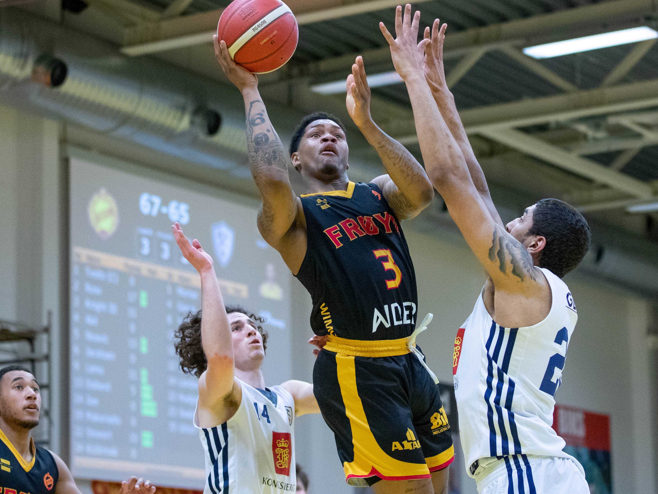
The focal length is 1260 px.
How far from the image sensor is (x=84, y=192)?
13806 mm

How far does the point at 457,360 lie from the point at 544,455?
0.51 m

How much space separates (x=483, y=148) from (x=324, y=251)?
47.1ft

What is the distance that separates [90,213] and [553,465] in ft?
32.7

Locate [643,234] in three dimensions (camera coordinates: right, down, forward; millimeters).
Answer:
(5725, -219, 22914)

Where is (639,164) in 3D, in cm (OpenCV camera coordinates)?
(498, -133, 2014)

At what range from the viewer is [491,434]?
14.8 ft

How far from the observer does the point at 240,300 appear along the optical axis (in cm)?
1511

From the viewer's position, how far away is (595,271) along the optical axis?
19.9m

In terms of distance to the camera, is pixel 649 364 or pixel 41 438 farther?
pixel 649 364

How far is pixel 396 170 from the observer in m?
5.35

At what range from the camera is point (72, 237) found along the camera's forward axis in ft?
44.3

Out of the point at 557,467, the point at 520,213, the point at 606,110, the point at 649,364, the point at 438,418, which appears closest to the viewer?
the point at 557,467

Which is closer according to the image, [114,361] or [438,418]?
[438,418]

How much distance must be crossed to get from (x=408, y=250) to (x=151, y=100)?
8750 mm

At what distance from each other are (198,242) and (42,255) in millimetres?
8264

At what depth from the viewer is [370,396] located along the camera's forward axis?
5151 millimetres

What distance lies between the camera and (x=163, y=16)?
13.9 metres

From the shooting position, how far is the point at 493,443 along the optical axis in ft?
14.8

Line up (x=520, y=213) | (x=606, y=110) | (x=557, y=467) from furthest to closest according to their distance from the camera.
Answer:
(x=520, y=213) > (x=606, y=110) > (x=557, y=467)

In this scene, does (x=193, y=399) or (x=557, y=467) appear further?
(x=193, y=399)

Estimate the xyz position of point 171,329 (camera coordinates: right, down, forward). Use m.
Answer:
(-1.79, 0.93, 14.43)

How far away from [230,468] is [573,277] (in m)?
15.5
